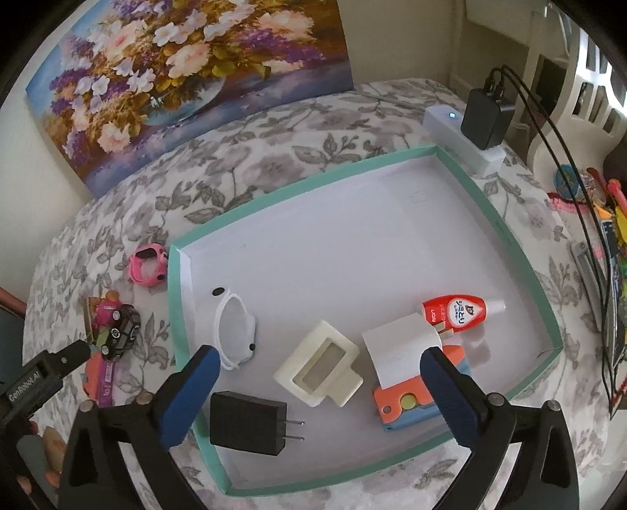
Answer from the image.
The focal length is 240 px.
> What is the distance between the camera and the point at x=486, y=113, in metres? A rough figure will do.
About 0.16 metres.
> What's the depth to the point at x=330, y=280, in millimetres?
About 193 millimetres.
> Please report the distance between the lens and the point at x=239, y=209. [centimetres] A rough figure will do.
About 20 centimetres.
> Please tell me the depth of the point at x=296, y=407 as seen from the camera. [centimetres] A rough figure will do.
About 16 centimetres.
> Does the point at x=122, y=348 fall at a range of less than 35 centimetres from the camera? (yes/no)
Yes.
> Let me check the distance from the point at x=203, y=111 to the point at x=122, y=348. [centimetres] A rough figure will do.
About 37 centimetres.
